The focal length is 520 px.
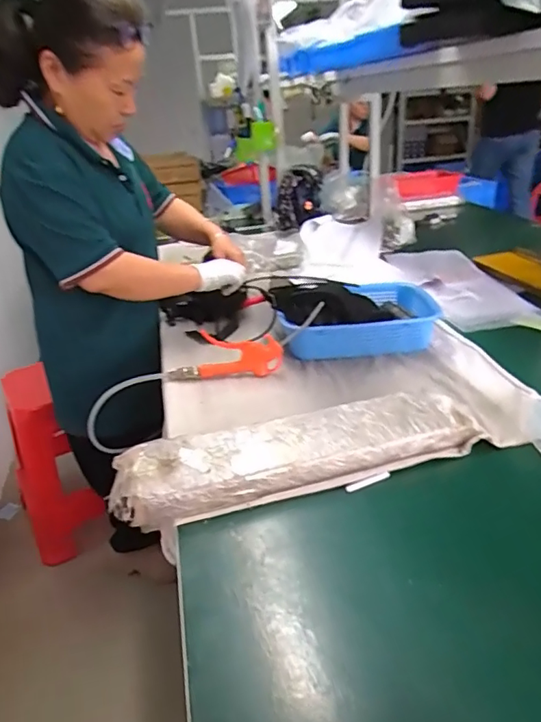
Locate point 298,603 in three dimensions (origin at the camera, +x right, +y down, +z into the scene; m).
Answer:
(0.026, 0.223, 0.481)

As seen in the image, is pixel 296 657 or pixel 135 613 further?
pixel 135 613

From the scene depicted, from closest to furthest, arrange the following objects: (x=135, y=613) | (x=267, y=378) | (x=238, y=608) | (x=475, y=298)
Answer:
(x=238, y=608)
(x=267, y=378)
(x=475, y=298)
(x=135, y=613)

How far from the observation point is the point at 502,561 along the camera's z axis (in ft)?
1.68

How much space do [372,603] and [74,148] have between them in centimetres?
78.2

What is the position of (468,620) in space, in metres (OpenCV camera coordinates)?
(0.175, 0.231, 0.463)

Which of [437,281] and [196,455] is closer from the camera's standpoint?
[196,455]

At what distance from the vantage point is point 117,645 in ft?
4.26

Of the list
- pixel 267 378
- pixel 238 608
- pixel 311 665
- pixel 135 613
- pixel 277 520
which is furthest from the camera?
pixel 135 613

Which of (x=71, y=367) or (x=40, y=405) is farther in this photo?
(x=40, y=405)

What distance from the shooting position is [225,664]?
17.08 inches

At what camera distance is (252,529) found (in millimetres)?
577

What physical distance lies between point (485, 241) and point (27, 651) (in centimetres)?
180.9

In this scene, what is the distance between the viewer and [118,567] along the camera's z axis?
1407 millimetres

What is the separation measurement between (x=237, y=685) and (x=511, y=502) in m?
0.35

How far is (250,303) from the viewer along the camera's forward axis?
1178 mm

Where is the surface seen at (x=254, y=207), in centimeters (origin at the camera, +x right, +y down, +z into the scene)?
(-6.9, -66.3, 224.8)

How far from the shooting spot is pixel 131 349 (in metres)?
1.09

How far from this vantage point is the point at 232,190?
2.20m

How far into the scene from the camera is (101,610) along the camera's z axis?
135.2 centimetres

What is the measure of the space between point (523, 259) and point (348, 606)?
107.3cm

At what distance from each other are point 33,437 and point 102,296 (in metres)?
0.77

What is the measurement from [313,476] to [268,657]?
8.67 inches
